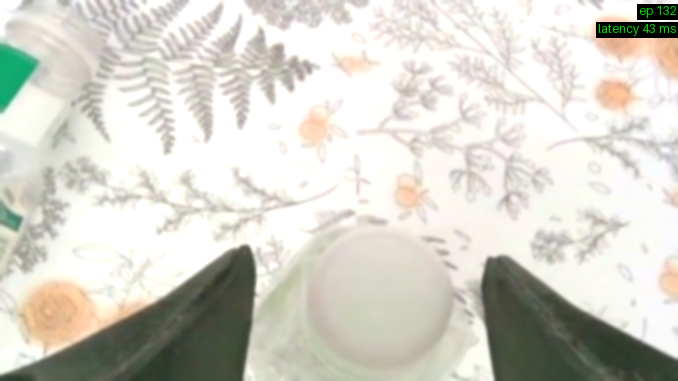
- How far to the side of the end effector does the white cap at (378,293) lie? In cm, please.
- Right by 0.2cm.
